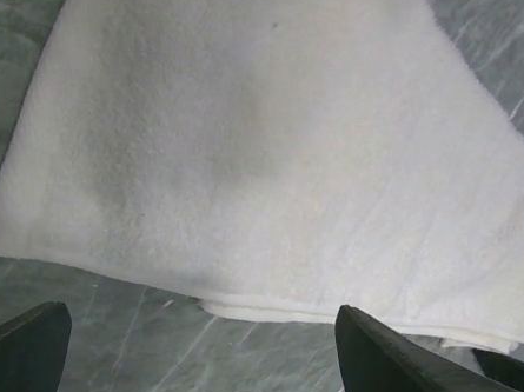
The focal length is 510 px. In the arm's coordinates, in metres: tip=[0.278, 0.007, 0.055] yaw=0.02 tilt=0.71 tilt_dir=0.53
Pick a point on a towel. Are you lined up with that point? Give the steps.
Towel: pixel (269, 160)
Going straight down, the gripper lands at: (118, 237)
Error right in the picture ≈ 0.070 m
Error up in the picture ≈ 0.013 m
Picture right, in the arm's axes = (cos(yaw), sin(yaw)) = (cos(0.02), sin(0.02)) = (1.000, 0.020)
Picture up, in the arm's axes = (-sin(yaw), cos(yaw)) = (-0.020, 1.000)
Move = error right × picture right + error up × picture up = 0.070 × (1.000, 0.020) + 0.013 × (-0.020, 1.000) = (0.070, 0.014) m
Goal = tip + move = (0.278, 0.007) + (0.070, 0.014) = (0.348, 0.021) m
Distance to move = √(0.070² + 0.014²) = 0.071 m
Lined up (within 0.02 m)? 0.071 ≥ 0.02, so no
